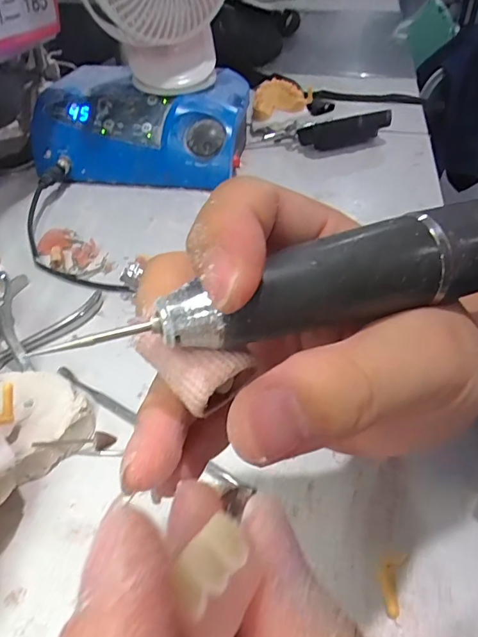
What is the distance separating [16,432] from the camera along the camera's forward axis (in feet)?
0.860

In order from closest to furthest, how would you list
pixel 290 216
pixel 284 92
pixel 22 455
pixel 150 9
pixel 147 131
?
pixel 290 216, pixel 22 455, pixel 150 9, pixel 147 131, pixel 284 92

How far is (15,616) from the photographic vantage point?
0.668 ft

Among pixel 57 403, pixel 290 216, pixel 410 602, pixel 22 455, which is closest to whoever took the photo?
pixel 290 216

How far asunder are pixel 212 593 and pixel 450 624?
0.186 meters

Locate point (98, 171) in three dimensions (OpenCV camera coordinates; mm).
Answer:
(-158, -166, 516)

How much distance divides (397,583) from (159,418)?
0.523 feet

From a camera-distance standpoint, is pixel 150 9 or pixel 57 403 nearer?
pixel 57 403

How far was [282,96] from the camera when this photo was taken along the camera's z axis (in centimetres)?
62.7

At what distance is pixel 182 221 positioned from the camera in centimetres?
44.9

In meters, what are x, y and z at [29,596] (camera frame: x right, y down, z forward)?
(-0.096, 0.128, 0.209)

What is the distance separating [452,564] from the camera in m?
0.214

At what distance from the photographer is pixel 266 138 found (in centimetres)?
60.3

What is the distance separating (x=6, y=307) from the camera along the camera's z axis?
0.292m

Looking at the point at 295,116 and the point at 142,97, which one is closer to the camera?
the point at 142,97

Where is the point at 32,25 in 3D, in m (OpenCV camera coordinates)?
(-0.199, -0.283, 0.441)

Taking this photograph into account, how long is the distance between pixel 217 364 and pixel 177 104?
46.5 centimetres

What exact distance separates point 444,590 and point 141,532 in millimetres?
203

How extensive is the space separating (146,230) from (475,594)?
0.378m

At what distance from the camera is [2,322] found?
294 mm

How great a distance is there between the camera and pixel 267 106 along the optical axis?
2.041 ft

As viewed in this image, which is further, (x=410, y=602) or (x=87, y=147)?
(x=87, y=147)

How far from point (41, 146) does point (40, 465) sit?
1.317 feet
